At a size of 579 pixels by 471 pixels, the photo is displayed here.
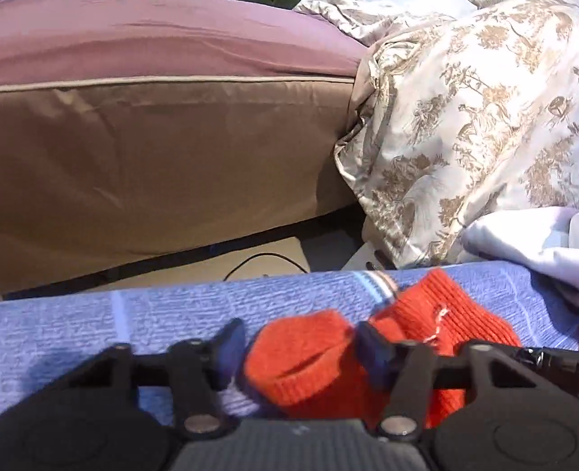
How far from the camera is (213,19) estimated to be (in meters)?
0.611

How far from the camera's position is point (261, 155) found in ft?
2.255

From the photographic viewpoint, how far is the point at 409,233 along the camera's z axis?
0.674 metres

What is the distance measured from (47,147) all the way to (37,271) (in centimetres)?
28.2

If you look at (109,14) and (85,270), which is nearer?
(109,14)

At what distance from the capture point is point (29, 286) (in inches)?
21.27

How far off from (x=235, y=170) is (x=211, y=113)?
16.0cm

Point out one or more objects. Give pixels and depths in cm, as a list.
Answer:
- blue patterned cloth (70, 317): 13.7 cm

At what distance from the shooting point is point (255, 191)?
2.525 feet

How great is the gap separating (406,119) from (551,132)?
30.8cm

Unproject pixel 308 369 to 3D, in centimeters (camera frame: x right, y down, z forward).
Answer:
(0.7, 5.4, 12.8)

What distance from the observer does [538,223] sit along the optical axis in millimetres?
398

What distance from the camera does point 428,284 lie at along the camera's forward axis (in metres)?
0.192

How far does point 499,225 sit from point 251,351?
404 millimetres

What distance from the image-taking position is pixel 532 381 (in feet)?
0.208

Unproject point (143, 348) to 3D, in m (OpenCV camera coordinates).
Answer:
(-0.069, 0.052, 0.141)

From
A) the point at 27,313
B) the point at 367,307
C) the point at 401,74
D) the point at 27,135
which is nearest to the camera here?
the point at 27,313

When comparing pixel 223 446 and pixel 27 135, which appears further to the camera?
pixel 27 135
